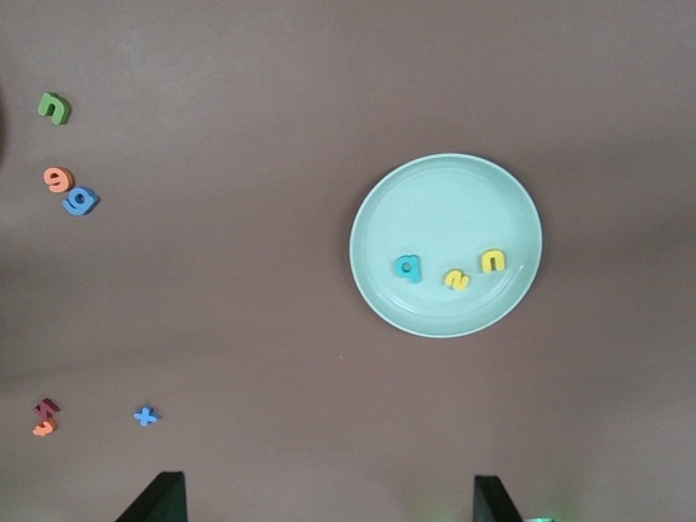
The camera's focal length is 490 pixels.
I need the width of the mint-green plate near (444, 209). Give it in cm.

about 20 cm

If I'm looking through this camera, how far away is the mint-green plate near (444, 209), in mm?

about 512 mm

